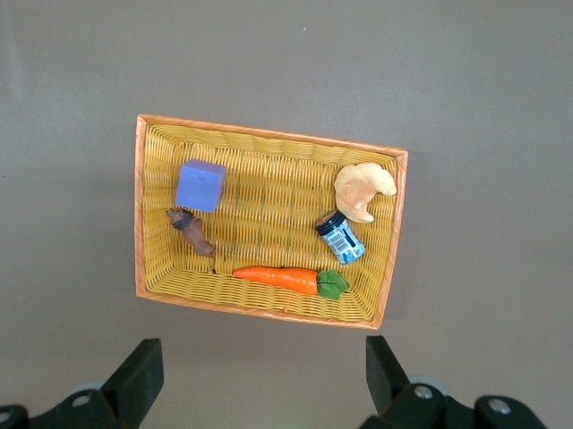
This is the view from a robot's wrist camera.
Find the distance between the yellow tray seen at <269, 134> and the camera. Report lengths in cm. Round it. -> Looks like 49cm.
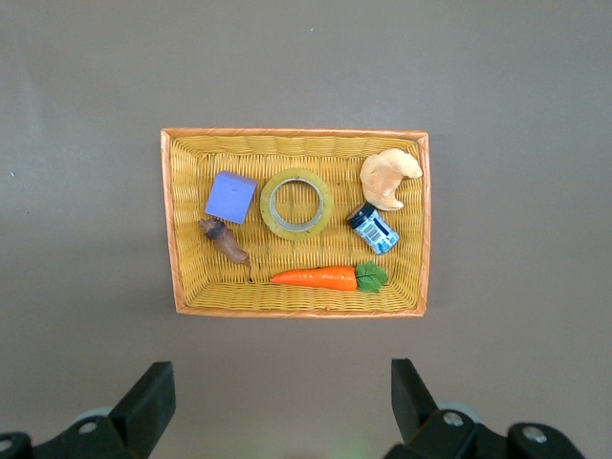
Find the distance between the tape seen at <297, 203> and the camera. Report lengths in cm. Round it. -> Looks like 61cm.
